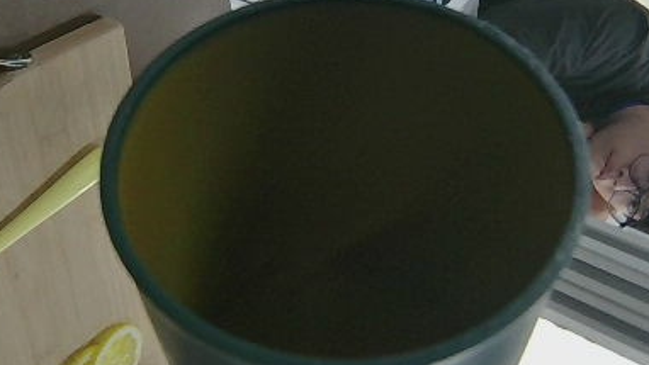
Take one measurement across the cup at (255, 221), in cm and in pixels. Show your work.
Real size ≈ 7.1 cm
Edges: (102, 161), (530, 330)
Apparent size = √((530 - 102)² + (330 - 161)²) = 460 px
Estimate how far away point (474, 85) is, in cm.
14.8
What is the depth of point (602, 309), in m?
0.468
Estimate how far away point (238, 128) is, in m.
0.161
